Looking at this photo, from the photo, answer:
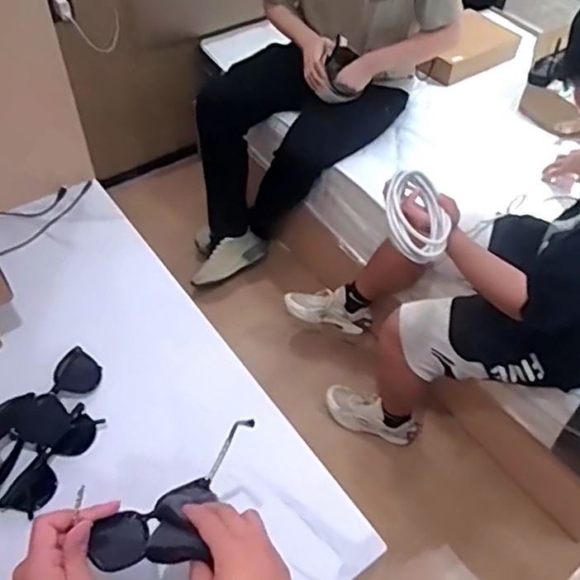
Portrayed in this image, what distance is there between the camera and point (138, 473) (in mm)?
703

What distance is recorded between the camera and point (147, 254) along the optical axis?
2.957 ft

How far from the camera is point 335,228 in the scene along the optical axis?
189.2 cm

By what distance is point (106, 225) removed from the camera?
967 millimetres

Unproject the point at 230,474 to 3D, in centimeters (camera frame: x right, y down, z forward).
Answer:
(-7.2, 22.2, 70.2)

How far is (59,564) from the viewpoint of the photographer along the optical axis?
50.5 centimetres

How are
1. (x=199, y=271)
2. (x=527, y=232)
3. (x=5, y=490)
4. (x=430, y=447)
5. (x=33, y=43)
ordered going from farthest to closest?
(x=199, y=271) > (x=430, y=447) > (x=527, y=232) > (x=33, y=43) > (x=5, y=490)

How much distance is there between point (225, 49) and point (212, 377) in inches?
68.29

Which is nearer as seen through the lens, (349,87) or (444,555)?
(444,555)

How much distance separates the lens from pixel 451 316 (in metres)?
1.338

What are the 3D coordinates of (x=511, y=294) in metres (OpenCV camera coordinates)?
(0.400, 0.008, 1.052)

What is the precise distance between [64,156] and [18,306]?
1.003 feet

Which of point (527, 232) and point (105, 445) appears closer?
point (105, 445)

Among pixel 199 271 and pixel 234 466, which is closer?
pixel 234 466

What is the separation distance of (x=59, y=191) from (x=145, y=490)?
1.817 ft

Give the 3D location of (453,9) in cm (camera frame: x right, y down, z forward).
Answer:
(45.7, -78.6, 163.6)

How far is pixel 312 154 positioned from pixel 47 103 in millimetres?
1091

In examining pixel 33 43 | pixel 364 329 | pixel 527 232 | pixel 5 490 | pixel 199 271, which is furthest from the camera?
pixel 199 271

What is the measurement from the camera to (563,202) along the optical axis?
160.1 cm

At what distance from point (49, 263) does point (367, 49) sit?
1.202 metres

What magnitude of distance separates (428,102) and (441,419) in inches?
40.47

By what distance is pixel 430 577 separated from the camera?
1.512 metres

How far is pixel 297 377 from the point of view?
195.0 cm
